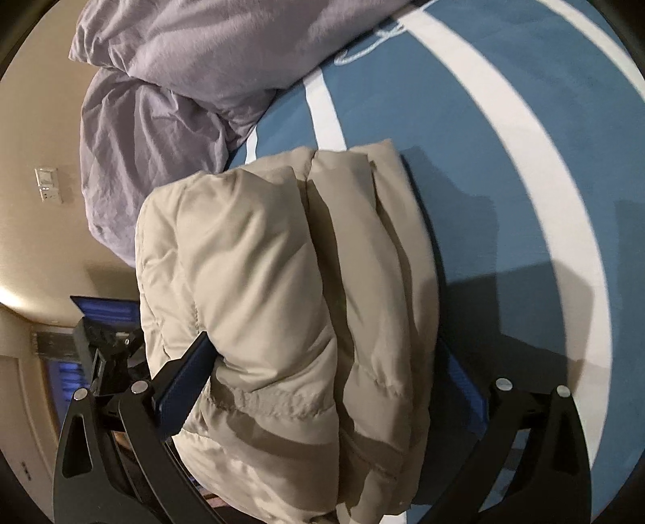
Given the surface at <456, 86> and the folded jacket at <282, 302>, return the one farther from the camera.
The surface at <456, 86>.

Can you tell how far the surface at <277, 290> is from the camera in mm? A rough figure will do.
77 millimetres.

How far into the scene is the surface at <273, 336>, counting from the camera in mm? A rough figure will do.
76 millimetres.

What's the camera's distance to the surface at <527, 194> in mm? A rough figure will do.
81 millimetres.

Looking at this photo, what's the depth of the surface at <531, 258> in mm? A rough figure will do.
80 millimetres.

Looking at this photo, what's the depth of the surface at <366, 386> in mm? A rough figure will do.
79 millimetres.

